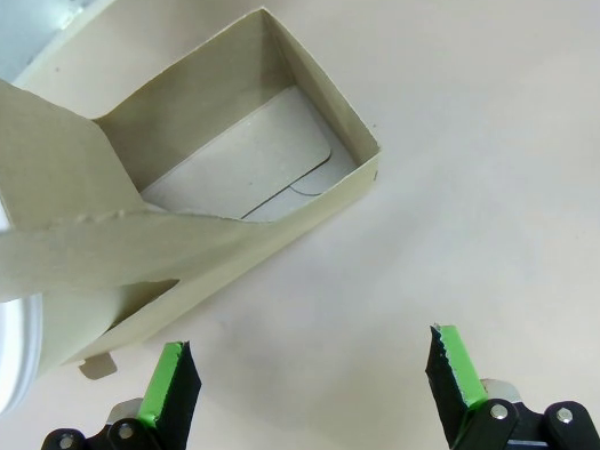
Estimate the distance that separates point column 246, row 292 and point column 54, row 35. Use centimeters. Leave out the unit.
29.2
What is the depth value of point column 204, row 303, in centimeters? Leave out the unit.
25.3
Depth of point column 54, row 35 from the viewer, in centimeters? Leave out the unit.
30.3
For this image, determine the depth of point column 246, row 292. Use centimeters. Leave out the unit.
24.9
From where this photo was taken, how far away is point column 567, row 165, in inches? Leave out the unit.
8.8
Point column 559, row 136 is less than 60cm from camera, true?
yes
